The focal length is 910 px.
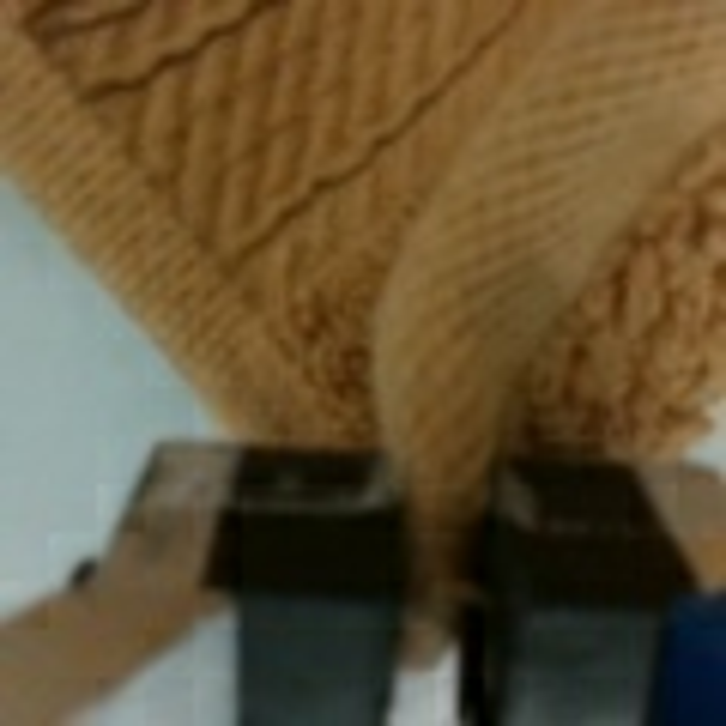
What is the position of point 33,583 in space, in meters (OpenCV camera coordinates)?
(-0.064, 0.034, 0.164)

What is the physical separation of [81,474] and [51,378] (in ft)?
0.066

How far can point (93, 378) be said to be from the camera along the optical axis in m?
0.144

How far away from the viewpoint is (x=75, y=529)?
161 mm

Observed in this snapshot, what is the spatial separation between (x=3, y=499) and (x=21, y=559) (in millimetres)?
14

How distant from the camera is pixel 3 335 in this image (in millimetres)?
137

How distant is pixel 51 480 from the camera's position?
15.4 centimetres

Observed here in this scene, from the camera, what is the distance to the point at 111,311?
5.52 inches

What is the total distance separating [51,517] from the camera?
159mm

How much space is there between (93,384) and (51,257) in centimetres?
2.1

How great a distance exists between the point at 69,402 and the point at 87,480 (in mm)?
17

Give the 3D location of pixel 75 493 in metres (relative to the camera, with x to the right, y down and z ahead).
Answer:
(-0.054, 0.017, 0.156)

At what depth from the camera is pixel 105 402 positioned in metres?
0.146

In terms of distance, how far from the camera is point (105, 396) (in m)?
0.146

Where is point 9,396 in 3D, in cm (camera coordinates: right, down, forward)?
(-5.9, 0.1, 14.3)

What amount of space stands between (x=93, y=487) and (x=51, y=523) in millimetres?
11

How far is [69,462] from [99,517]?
1.2 centimetres

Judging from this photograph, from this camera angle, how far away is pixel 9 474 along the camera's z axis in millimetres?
153
